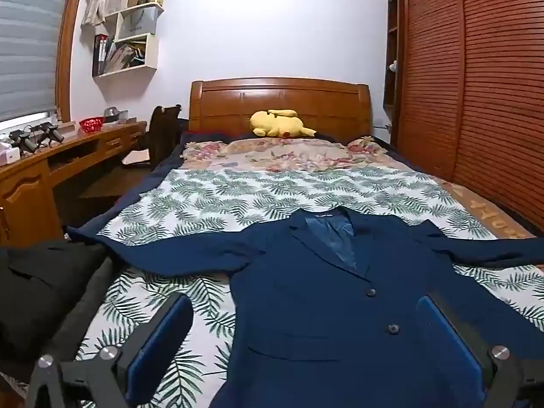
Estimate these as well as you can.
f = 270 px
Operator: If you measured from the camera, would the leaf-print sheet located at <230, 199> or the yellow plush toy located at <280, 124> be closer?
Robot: the leaf-print sheet
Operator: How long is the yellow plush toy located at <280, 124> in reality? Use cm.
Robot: 37.8 centimeters
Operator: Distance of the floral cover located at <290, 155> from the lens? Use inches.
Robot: 62.2 inches
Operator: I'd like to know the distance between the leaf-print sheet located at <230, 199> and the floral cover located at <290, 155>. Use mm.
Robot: 778 millimeters
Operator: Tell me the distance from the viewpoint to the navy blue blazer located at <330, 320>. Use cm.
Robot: 39.1 centimeters
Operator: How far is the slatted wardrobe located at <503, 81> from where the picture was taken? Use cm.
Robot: 77.8 centimeters
